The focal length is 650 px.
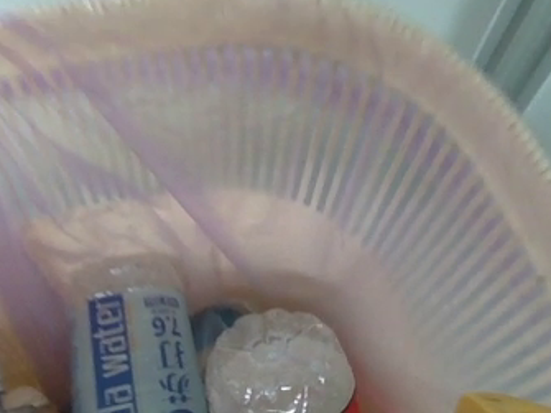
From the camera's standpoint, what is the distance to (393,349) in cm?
26.9

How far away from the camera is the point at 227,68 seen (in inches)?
8.14

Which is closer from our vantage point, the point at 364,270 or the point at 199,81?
the point at 199,81

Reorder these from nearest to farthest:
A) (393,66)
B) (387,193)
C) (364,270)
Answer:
(393,66) < (387,193) < (364,270)

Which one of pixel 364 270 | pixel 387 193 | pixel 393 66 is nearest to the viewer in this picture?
pixel 393 66

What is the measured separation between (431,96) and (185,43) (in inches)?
2.94

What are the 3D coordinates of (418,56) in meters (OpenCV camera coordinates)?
(0.040, -0.042, 0.188)

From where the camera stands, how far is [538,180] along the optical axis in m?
0.169

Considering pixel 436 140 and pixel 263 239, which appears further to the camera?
pixel 263 239

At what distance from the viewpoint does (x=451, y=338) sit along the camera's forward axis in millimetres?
226

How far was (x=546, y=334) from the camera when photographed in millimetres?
174

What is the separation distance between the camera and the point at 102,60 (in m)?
0.195

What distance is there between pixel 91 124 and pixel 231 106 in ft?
0.158

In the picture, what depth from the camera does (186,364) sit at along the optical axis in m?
0.275

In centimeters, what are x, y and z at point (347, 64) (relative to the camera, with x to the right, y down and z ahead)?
(2.1, -4.3, 20.0)

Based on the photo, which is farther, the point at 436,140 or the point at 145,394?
the point at 145,394

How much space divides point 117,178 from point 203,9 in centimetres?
8.2

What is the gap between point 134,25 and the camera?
18.8cm

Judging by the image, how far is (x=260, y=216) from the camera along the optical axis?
0.274 m

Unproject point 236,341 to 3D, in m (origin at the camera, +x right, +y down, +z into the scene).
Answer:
(-0.017, 0.057, 0.277)

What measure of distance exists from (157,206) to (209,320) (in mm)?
73

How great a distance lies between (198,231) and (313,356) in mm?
71

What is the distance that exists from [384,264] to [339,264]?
30 millimetres
